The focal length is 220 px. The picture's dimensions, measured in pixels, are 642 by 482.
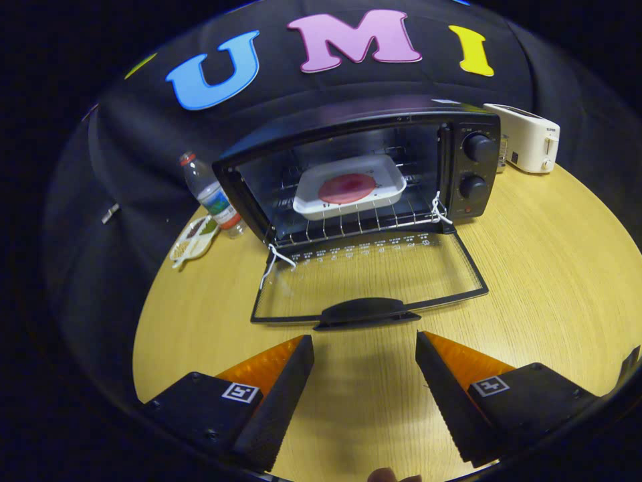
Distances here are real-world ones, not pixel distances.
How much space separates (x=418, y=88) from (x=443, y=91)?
3.76 inches

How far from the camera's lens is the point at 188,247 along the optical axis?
50.8 centimetres

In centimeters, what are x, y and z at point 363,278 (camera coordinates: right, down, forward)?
(5.7, 5.9, 28.5)

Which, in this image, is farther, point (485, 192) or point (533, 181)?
point (533, 181)

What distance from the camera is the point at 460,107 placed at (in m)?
0.170

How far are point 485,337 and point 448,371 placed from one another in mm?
155

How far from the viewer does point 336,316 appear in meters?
0.221

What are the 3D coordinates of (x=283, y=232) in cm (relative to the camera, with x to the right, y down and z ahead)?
(-6.0, -1.5, 33.7)

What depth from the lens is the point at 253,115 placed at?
53.7 cm

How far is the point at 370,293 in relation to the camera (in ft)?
0.868

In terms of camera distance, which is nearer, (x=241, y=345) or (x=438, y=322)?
(x=438, y=322)

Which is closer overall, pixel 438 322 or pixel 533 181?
pixel 438 322

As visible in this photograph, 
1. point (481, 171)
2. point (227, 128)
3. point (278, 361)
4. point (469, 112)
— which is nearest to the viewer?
point (278, 361)

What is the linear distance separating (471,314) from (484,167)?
0.207 m

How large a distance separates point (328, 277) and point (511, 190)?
403 mm

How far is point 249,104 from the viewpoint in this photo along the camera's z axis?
503mm

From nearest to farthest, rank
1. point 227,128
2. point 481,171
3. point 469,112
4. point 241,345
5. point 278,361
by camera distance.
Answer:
point 278,361, point 469,112, point 481,171, point 241,345, point 227,128

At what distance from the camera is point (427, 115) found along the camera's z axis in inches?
6.34

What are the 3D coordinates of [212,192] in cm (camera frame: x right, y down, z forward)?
(-21.5, -10.5, 37.1)

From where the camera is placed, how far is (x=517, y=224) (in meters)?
0.238

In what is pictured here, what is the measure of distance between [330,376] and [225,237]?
16.13 inches

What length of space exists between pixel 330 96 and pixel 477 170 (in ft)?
1.754

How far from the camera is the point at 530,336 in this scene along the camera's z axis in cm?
12.9
